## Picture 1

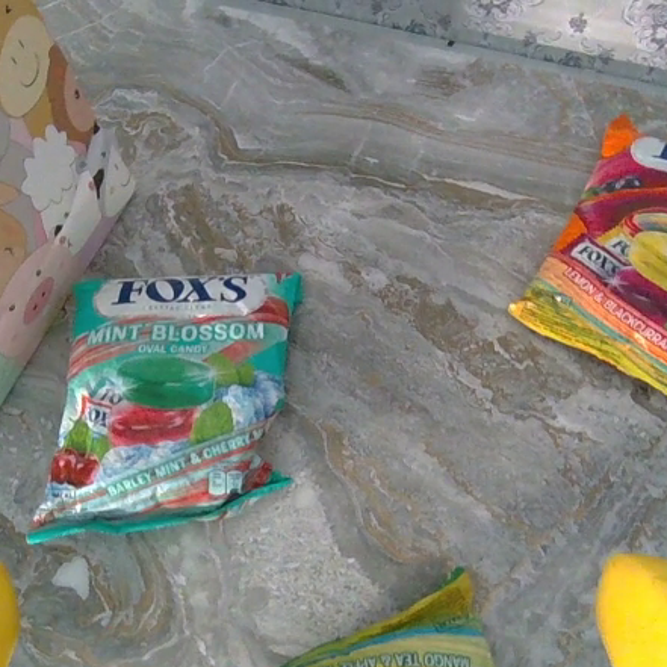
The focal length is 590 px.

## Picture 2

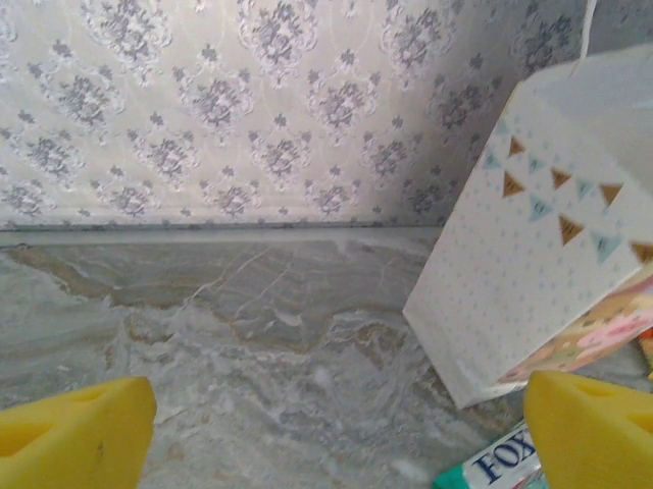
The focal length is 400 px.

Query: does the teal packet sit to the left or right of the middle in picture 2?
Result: Right.
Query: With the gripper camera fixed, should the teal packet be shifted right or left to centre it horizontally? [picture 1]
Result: Right.
